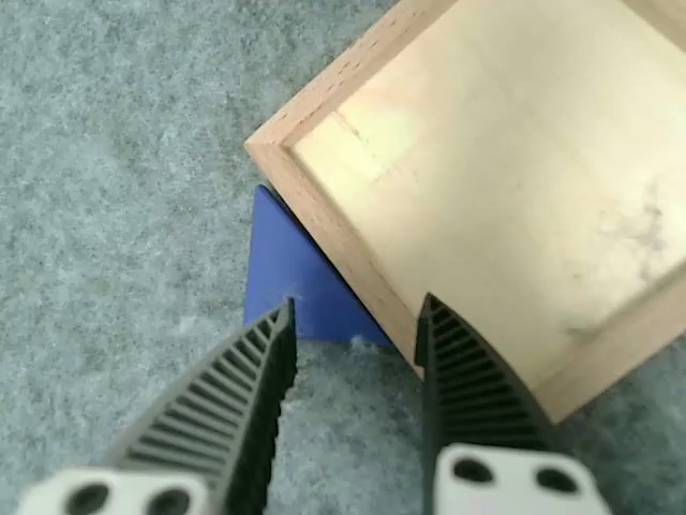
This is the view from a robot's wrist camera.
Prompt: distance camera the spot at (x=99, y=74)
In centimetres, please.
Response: 17.8 centimetres.

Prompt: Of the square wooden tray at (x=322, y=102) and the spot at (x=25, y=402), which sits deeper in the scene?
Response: The spot at (x=25, y=402).

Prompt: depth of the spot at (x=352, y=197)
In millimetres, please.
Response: 146 millimetres.

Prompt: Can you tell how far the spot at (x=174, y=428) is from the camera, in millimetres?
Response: 86 millimetres.

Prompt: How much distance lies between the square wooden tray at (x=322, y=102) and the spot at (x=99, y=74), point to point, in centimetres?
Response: 9.0 centimetres.

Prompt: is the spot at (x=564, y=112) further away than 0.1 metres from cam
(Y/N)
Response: Y.

